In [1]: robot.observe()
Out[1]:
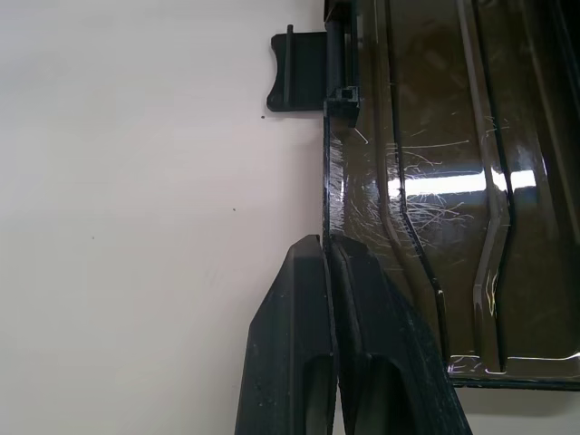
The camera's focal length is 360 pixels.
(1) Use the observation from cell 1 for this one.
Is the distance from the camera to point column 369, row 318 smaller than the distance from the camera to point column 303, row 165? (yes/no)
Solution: yes
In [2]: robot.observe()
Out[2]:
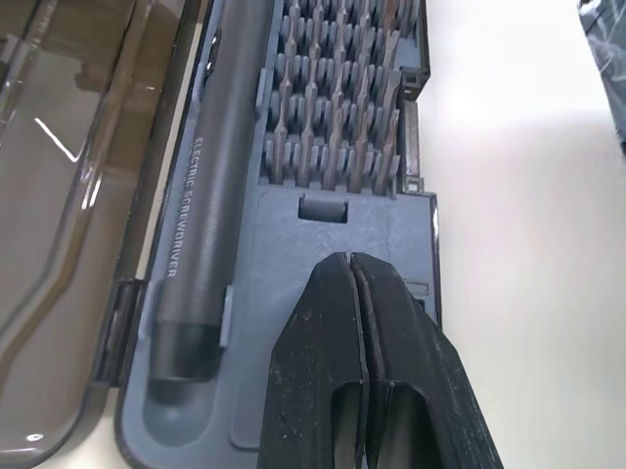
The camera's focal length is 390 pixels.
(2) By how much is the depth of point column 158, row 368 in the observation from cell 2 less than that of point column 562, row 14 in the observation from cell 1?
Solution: 1.2 in
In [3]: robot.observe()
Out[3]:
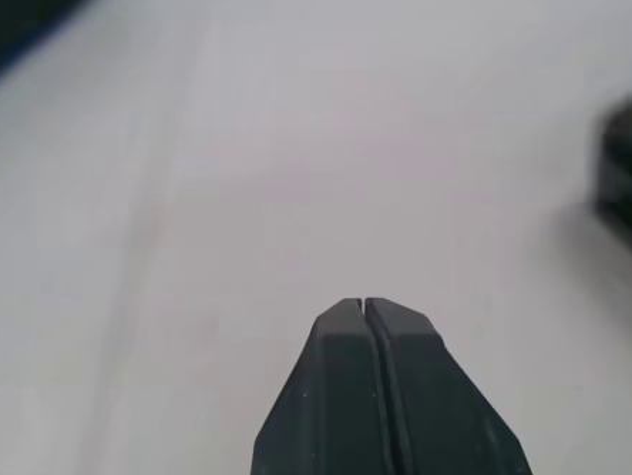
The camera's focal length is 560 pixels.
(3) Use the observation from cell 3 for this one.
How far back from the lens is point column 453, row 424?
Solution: about 2.5 in
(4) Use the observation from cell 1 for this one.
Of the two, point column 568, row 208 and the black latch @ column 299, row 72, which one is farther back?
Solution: the black latch @ column 299, row 72
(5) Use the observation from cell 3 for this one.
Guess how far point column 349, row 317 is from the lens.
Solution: about 3.2 in
